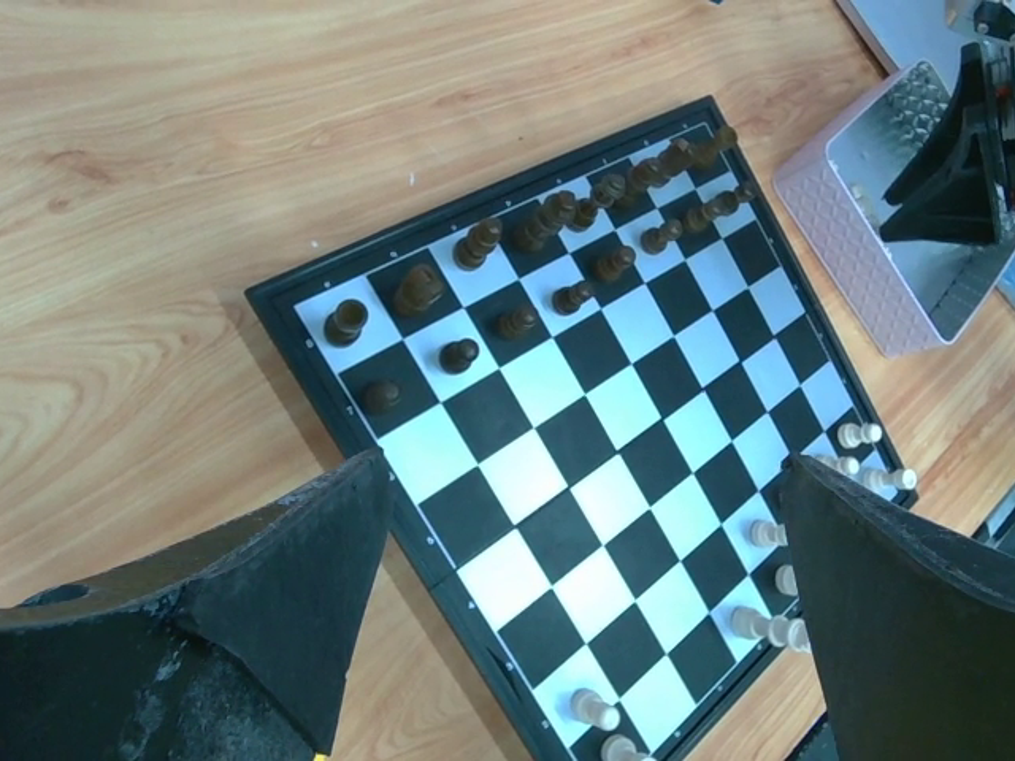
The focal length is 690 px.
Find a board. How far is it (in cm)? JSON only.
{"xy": [587, 455], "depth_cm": 36.7}
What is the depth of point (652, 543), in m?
0.378
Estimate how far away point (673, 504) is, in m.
0.388
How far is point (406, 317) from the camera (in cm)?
33.3
